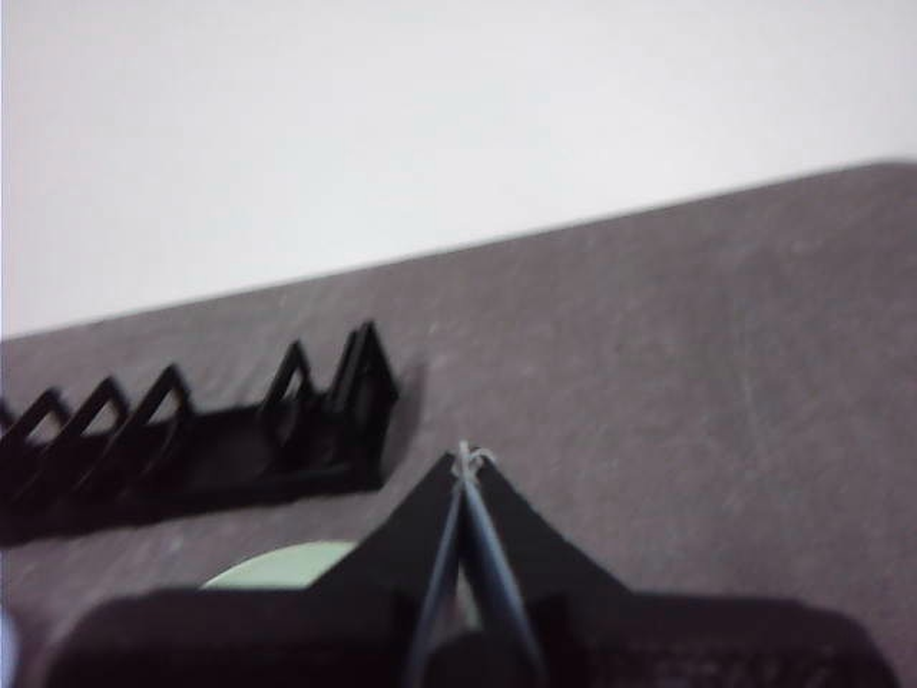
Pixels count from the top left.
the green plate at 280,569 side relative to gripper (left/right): left
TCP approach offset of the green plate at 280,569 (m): 0.20
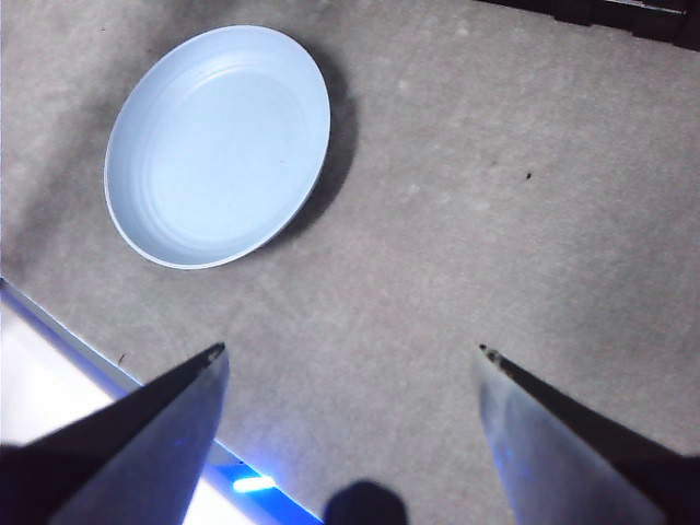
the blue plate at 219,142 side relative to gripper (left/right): left
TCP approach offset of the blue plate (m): 0.30
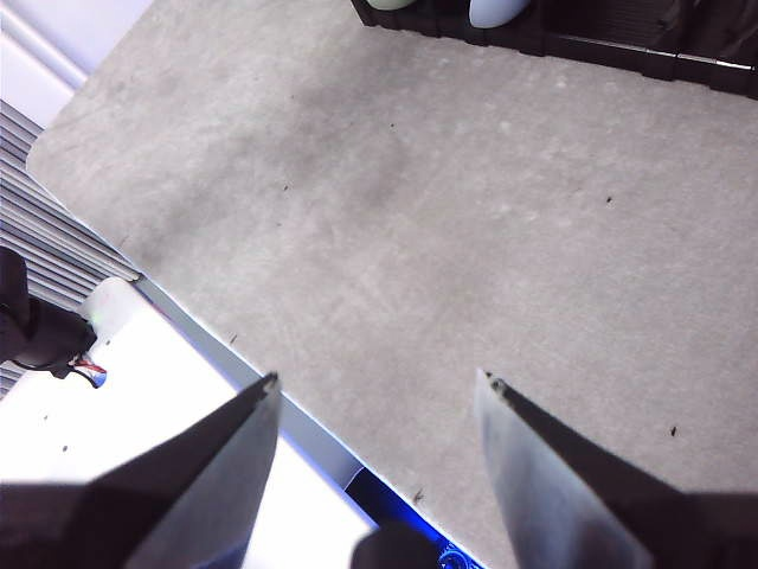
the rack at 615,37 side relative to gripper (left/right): right
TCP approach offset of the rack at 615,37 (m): 0.35
